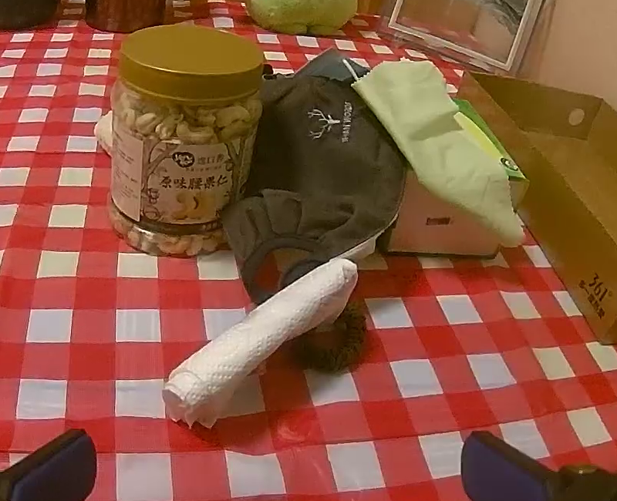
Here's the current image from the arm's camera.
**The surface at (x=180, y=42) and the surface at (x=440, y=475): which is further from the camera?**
the surface at (x=180, y=42)

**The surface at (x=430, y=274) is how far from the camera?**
roughly 420 mm

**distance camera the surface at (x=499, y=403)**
roughly 335 mm

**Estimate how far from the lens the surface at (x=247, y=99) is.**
roughly 348 mm

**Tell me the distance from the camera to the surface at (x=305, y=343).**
roughly 331 mm

